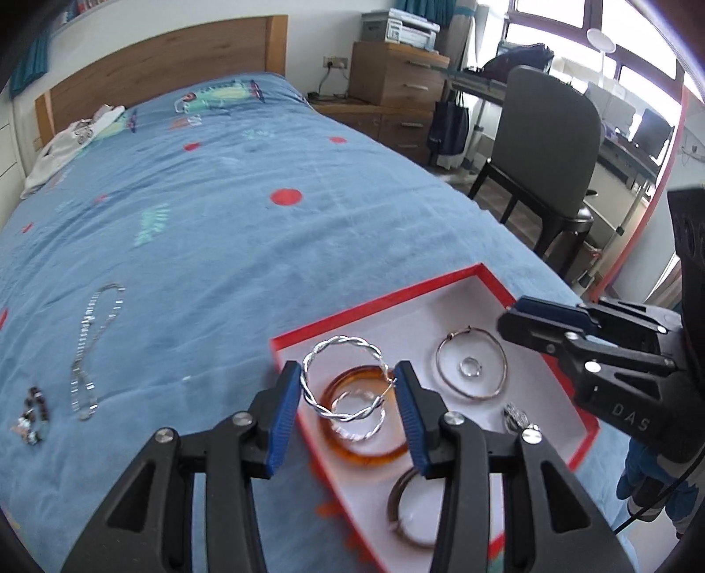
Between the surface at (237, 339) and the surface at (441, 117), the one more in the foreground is the surface at (237, 339).
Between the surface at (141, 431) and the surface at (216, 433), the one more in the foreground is the surface at (216, 433).
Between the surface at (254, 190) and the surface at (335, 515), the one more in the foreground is the surface at (335, 515).
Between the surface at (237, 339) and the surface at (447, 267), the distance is 223 millimeters.
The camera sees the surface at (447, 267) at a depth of 282 millimeters.
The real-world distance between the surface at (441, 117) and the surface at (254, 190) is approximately 1386 millimeters.
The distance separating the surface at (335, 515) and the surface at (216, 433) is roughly 121 millimeters.
